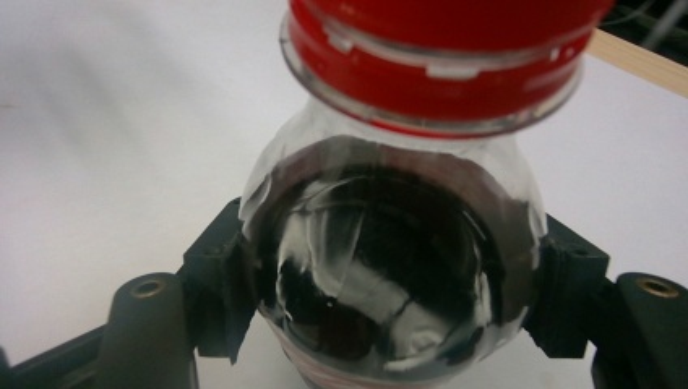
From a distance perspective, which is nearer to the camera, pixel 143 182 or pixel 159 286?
pixel 159 286

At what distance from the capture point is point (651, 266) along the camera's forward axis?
20.0 centimetres

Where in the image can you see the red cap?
[442, 49]

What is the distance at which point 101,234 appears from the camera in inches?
8.07

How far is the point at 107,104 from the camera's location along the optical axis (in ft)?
0.89

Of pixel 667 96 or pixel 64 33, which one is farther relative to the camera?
pixel 64 33

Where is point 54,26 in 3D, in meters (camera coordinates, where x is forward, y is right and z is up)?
(0.334, -0.276, 0.160)

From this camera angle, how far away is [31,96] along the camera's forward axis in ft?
0.90

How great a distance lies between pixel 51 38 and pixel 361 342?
0.41m

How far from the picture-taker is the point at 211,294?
0.239 ft

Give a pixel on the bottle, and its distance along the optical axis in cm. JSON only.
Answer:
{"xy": [390, 274], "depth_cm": 6.9}

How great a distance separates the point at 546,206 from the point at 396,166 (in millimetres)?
194

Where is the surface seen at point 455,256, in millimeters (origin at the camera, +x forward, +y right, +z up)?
(69, 22, -12)

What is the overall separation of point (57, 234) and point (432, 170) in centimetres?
23.0

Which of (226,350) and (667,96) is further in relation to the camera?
(667,96)

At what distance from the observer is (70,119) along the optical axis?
0.26 m

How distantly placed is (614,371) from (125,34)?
411 mm

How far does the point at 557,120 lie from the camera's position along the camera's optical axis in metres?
0.27

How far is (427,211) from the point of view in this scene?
6.9 cm
